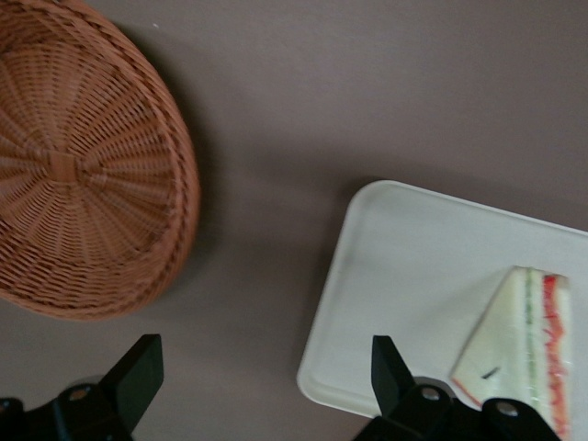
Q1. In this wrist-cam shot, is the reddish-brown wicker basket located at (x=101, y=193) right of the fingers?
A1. No.

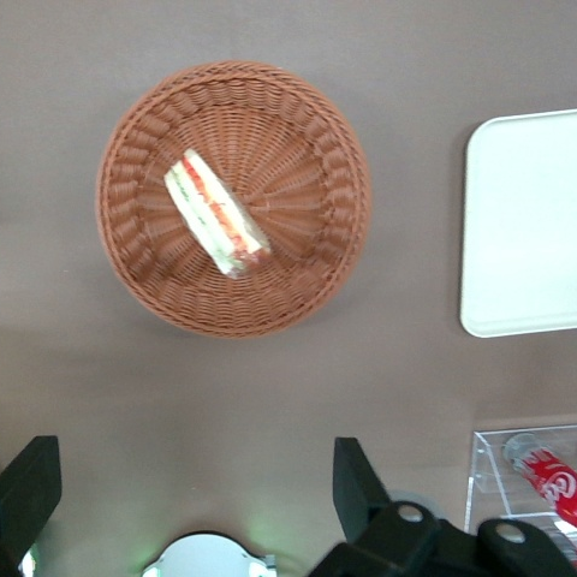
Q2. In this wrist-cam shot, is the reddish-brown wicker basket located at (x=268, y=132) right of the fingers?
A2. Yes.

